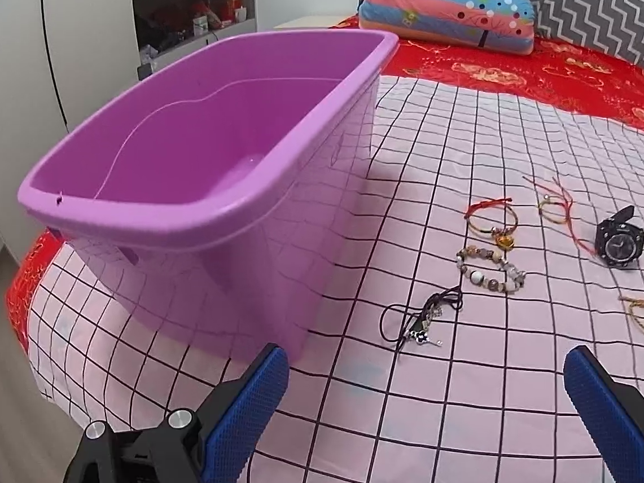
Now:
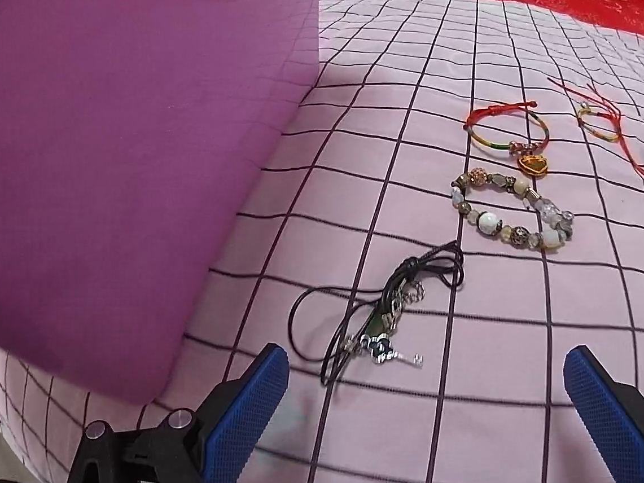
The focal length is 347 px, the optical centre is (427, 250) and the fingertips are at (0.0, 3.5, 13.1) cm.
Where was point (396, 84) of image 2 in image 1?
[421, 183]
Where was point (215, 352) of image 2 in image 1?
[328, 339]
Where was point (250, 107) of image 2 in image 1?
[334, 194]
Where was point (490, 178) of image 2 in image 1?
[478, 251]
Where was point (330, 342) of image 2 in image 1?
[399, 332]
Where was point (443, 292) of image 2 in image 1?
[451, 312]
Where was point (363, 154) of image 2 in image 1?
[405, 233]
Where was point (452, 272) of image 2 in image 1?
[456, 302]
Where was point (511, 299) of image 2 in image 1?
[487, 316]
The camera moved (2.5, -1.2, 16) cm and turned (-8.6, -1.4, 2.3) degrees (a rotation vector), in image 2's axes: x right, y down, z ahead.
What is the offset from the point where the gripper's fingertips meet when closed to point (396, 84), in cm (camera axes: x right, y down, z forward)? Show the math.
Same point in image 1: (421, 183)
Lens distortion: too large to triangulate
Depth ≈ 27.3 cm
Right of the camera ≈ -2.6 cm
Down from the camera ≈ -14.3 cm
From the fingertips = (right, down, depth) - fingertips = (-2.6, -14.3, 27.3) - (0.0, 3.5, 13.1) = (-2.6, -17.8, 14.2) cm
Would closing now pinch that exact spot? no
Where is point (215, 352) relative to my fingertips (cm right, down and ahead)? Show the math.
Same point in image 1: (328, 339)
Lens distortion: too large to triangulate
Depth ≈ 13.6 cm
Right of the camera ≈ -9.9 cm
Down from the camera ≈ 4.8 cm
From the fingertips = (right, down, depth) - fingertips = (-9.9, 4.8, 13.6) - (0.0, 3.5, 13.1) = (-9.9, 1.3, 0.5) cm
Would closing now pinch that exact spot? no
